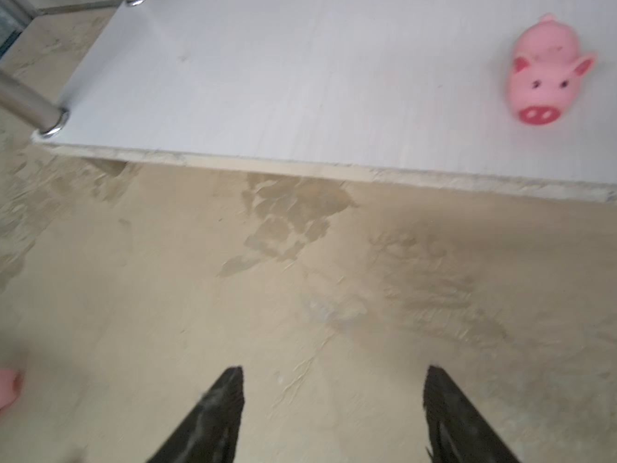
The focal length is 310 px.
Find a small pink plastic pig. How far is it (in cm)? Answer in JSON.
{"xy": [550, 67], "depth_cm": 14.3}
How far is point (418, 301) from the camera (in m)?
0.202
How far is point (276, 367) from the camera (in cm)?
20.8
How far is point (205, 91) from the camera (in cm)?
23.9
